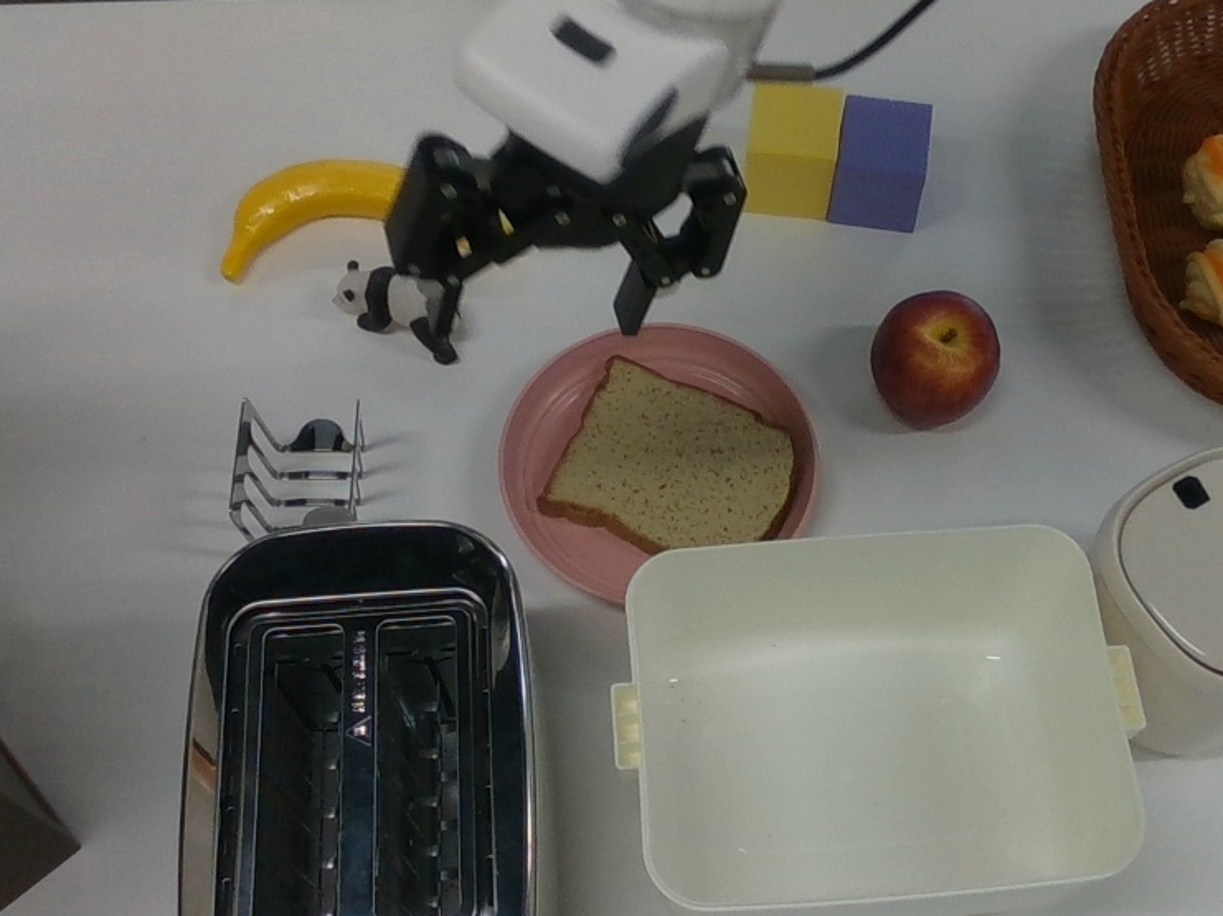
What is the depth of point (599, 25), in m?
0.51
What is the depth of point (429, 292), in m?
0.64
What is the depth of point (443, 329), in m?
0.66
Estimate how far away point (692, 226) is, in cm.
67.7
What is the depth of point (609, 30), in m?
0.50
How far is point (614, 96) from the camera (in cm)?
49.2
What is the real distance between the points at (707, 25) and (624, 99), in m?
0.04
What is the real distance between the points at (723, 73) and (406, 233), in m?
0.17
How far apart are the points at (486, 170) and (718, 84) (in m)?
0.11
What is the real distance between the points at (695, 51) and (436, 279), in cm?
18.4
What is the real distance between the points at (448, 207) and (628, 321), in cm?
13.0
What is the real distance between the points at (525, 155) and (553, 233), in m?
0.04
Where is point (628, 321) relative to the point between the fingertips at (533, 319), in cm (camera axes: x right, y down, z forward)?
4.4, 0.0, 0.8
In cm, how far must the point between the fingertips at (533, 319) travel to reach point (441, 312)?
5.3
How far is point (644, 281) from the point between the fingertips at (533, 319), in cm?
5.6
